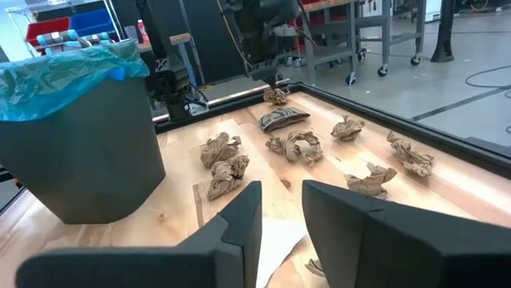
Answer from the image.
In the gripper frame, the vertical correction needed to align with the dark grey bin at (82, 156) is 7.3 centimeters down.
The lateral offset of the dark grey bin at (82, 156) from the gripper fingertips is 23.6 centimeters left.
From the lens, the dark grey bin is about 33.1 centimeters away.
